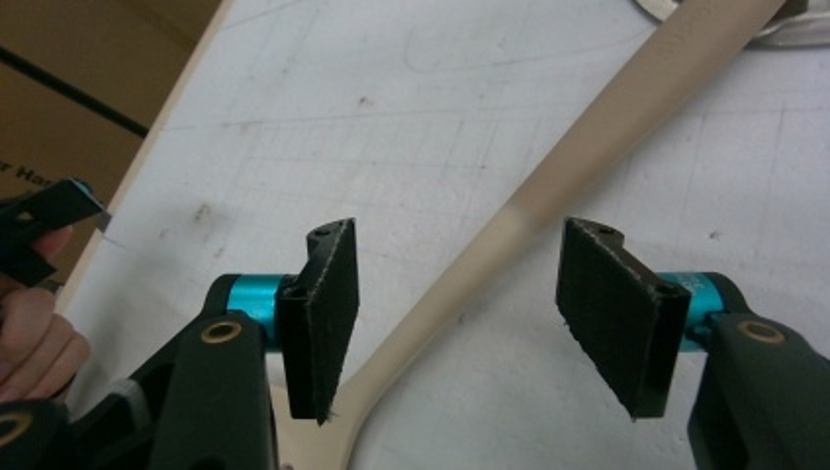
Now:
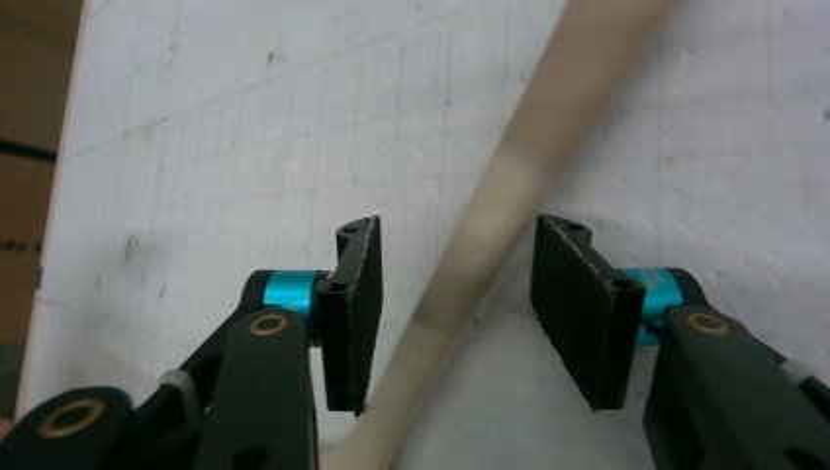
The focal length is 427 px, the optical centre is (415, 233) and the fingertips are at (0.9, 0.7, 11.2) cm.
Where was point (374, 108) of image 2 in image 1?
[430, 157]
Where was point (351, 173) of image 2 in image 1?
[400, 198]
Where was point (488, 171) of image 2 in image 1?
[493, 219]
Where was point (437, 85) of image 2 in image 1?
[479, 153]
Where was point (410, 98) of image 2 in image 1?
[457, 157]
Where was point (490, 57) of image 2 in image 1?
[520, 145]
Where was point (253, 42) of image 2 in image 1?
[352, 85]
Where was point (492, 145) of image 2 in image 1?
[502, 203]
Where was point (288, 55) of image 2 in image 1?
[377, 103]
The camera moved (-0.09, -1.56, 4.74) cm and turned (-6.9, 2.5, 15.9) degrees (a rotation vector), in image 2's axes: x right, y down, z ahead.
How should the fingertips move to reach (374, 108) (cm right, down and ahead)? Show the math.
Match in image 1: (430, 157)
Lens distortion: small
With the camera's turn undone = (430, 157) rotated by (6.9, -2.5, -15.9) degrees = (382, 104)
Parallax in x = 382 - 374 = 8 px, too small to triangulate
Depth by eye ≈ 15.1 cm
Right of the camera = (x - centre x) × depth / focal length = (374 - 415) × 15.1 / 427 = -1.4 cm
Down from the camera = (y - centre y) × depth / focal length = (108 - 233) × 15.1 / 427 = -4.4 cm
Offset = (right, down, depth) - fingertips = (-1.4, -4.4, 15.1) - (0.9, 0.7, 11.2) = (-2.3, -5.1, 3.9) cm
Between the fingers? no
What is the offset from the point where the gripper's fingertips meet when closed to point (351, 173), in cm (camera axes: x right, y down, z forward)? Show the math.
Match in image 1: (400, 198)
Lens distortion: small
With the camera's turn undone = (400, 198) rotated by (6.9, -2.5, -15.9) degrees = (365, 154)
Parallax in y = 154 - 173 = -19 px
Pixels from centre = 154 - 233 = -79 px
Depth = (focal length × move down - pixels from centre × move ahead) / parallax = (427 × (-1.56) - (-79) × 4.74) / (-19) = (-666.12 - (-374.46)) / (-19) = -291.66 / (-19) = 15.4 cm
Right of the camera = (x - centre x) × depth / focal length = (351 - 415) × 15.4 / 427 = -2.3 cm
Down from the camera = (y - centre y) × depth / focal length = (173 - 233) × 15.4 / 427 = -2.2 cm
Offset = (right, down, depth) - fingertips = (-2.3, -2.2, 15.4) - (0.9, 0.7, 11.2) = (-3.2, -2.9, 4.2) cm
Between the fingers? no
